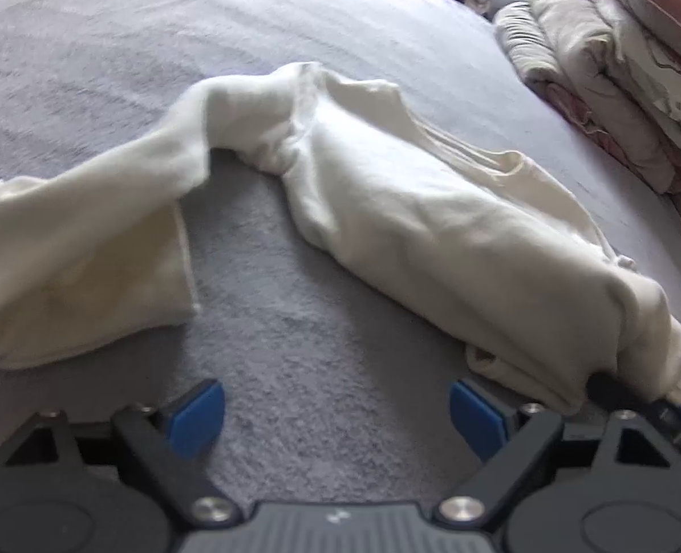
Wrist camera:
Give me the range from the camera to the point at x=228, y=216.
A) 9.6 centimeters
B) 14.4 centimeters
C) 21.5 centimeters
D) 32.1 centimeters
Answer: C)
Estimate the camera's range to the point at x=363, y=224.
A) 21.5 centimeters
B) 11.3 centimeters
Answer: A)
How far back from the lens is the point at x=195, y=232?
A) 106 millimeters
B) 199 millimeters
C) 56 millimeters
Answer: B)
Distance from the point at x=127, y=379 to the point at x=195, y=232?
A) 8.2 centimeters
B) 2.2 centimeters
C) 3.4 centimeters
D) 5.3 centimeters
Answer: A)
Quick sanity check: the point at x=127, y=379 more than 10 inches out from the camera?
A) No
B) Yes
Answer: A)
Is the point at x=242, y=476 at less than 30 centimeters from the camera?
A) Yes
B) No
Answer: A)
